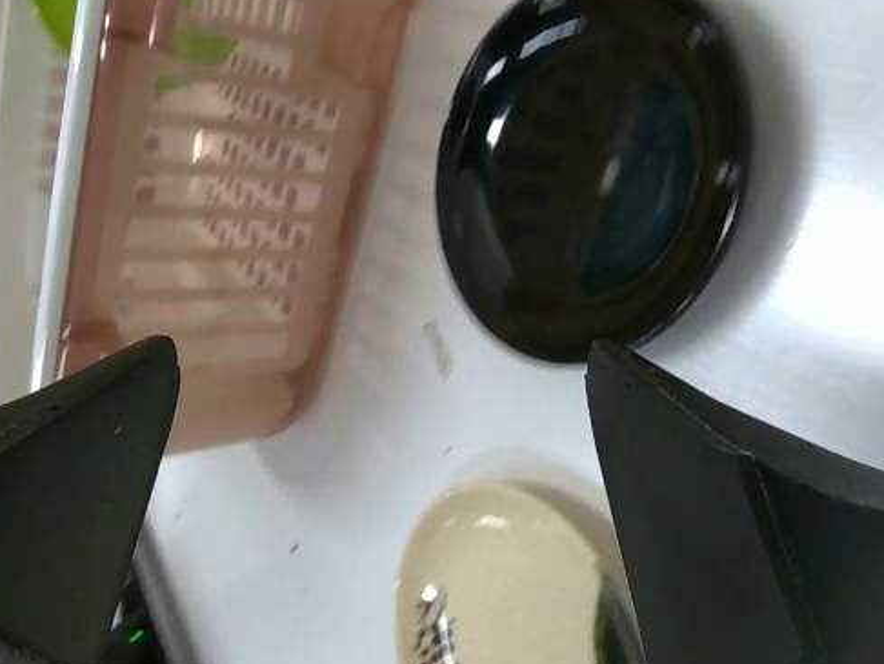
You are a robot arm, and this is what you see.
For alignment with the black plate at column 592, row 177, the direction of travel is right.
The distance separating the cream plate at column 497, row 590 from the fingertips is twenty centimetres.
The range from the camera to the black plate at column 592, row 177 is twenty-seven centimetres.
